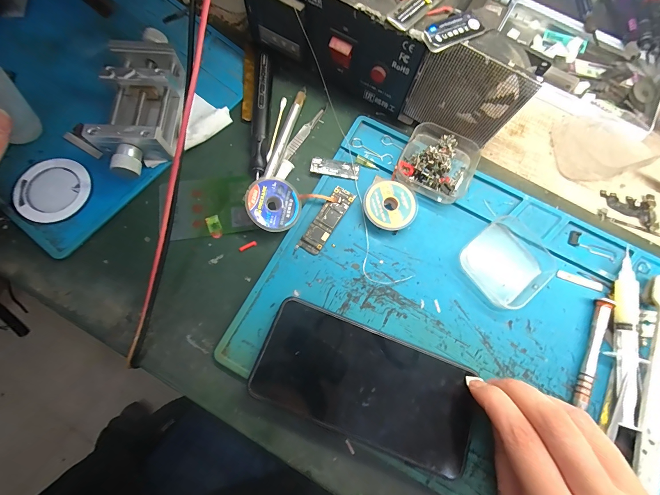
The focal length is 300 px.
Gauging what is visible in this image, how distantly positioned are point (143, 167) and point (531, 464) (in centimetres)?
33.7

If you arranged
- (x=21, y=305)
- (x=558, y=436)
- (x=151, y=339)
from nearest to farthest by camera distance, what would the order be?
(x=558, y=436), (x=151, y=339), (x=21, y=305)

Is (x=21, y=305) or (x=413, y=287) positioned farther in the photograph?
(x=21, y=305)

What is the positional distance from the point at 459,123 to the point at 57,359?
45.07 inches

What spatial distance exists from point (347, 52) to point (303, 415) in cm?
27.6

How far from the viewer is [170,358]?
0.225 metres

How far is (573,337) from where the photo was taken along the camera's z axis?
24.3 cm

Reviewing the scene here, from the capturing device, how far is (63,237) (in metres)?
0.242

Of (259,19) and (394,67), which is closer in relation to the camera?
(394,67)

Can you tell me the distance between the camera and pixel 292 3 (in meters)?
0.227

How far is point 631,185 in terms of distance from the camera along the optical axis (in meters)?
0.288

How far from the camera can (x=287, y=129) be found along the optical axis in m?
0.274

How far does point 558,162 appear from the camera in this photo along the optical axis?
0.956ft

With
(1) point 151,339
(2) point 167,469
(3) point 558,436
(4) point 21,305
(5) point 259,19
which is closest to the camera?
(3) point 558,436

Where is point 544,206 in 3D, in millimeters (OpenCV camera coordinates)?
(191, -36, 268)

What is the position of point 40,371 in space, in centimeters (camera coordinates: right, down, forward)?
(-81.7, 34.9, 85.0)

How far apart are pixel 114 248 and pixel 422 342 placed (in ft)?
0.852

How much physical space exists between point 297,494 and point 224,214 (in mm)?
425

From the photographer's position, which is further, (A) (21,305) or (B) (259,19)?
(A) (21,305)

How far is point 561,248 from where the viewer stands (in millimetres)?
260

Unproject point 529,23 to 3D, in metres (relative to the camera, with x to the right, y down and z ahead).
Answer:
(0.222, -0.249, 0.335)

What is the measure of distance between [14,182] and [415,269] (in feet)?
1.086

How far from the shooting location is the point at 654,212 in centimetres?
27.6
